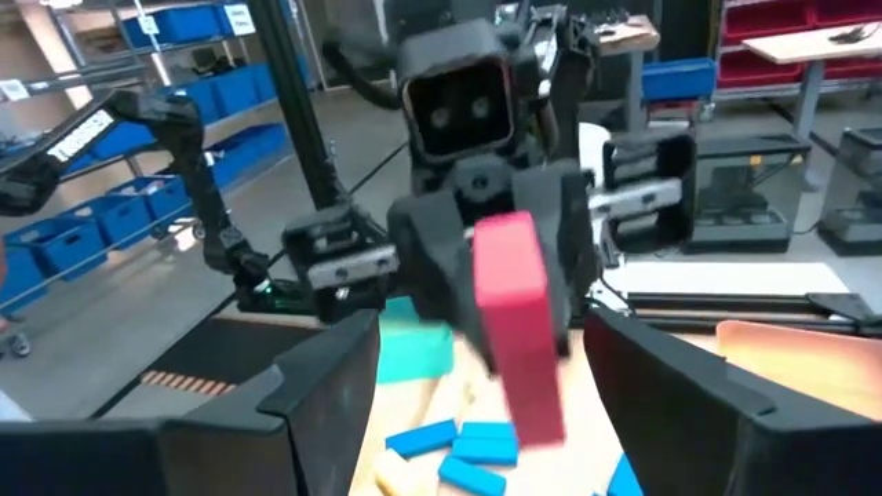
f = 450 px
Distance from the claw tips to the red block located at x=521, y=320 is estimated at 1.1 cm.
